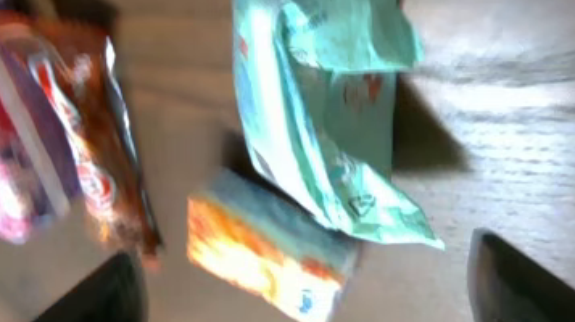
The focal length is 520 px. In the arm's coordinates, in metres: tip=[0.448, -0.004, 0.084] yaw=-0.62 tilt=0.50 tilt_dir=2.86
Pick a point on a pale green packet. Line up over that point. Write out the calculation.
Pale green packet: at (326, 39)
Spot straight below the gripper: (428, 59)
Gap right in the picture ≈ -0.018 m
Gap up in the picture ≈ 0.020 m
Picture right, in the arm's axes = (cos(yaw), sin(yaw)) = (cos(-0.62), sin(-0.62)) = (0.814, -0.581)
Picture up, in the arm's axes = (-sin(yaw), cos(yaw)) = (0.581, 0.814)
Move = gap right · picture right + gap up · picture up = -0.018 · (0.814, -0.581) + 0.020 · (0.581, 0.814) = (-0.003, 0.027) m
Goal = tip + move = (0.448, -0.004) + (-0.003, 0.027) = (0.445, 0.023) m
Length of the move = √((-0.003)² + 0.027²) = 0.027 m
Already lined up (within 0.02 m)? 0.027 ≥ 0.02, so no
